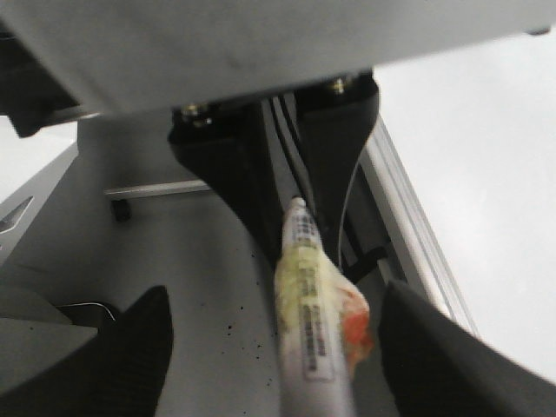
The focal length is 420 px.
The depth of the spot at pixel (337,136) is 12.0 centimetres.
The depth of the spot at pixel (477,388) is 6.8 centimetres.
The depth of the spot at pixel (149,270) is 111.2 centimetres.
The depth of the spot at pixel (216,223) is 119.6 centimetres.
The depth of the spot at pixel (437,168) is 30.3 centimetres.
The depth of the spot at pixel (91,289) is 105.4 centimetres.
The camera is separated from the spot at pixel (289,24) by 3.9 centimetres.
